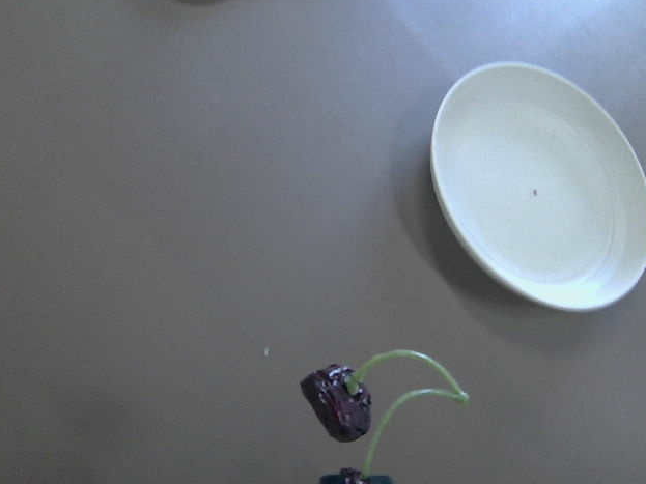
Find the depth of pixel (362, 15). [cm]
40.8cm
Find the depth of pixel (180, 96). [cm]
33.3cm
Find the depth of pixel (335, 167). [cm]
35.1cm
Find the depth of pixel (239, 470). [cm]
26.7cm
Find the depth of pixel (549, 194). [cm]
39.6cm
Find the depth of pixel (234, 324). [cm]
29.3cm
